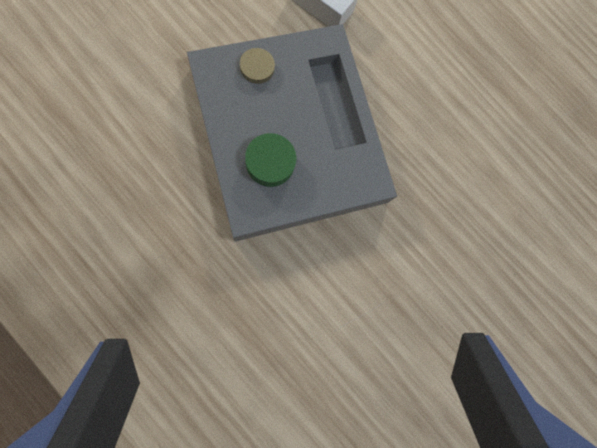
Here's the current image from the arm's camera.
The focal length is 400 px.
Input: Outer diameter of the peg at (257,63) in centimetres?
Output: 3.0 cm
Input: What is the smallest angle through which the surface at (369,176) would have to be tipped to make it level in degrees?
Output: 0°
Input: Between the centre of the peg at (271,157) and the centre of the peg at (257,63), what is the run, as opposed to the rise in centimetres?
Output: 8.8 cm
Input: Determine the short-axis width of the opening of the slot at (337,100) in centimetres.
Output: 3.0 cm
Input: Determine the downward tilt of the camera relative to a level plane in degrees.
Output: 78°
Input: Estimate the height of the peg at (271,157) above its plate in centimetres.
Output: 1.5 cm
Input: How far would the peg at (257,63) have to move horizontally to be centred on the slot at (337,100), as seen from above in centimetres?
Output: 7.6 cm
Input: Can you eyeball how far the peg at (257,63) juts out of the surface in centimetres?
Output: 0.7 cm
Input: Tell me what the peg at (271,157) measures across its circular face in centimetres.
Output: 4.1 cm
